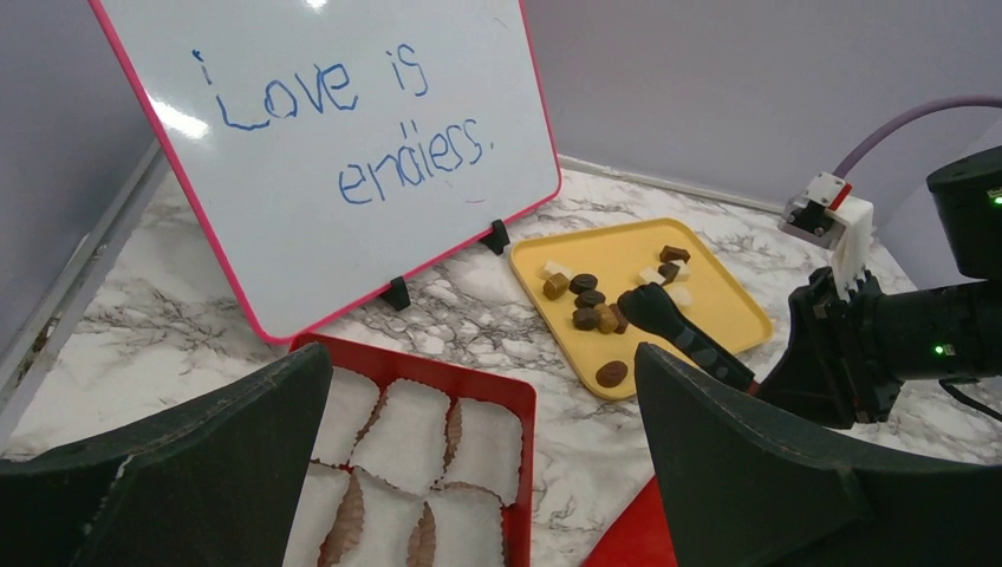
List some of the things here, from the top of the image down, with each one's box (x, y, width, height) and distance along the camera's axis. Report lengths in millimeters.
whiteboard with pink frame: [90, 0, 471, 343], 441 mm
yellow tray: [510, 219, 263, 181], 659 mm
brown chocolate candy: [542, 273, 28, 27], 571 mm
brown chocolate candy: [570, 274, 28, 20], 590 mm
white candy: [668, 286, 26, 22], 623 mm
brown chocolate candy: [574, 289, 32, 19], 578 mm
brown chocolate candy: [572, 307, 27, 24], 551 mm
red object: [291, 334, 245, 233], 426 mm
brown chocolate candy: [596, 360, 33, 29], 519 mm
white candy: [312, 367, 67, 98], 425 mm
white candy: [351, 379, 99, 116], 401 mm

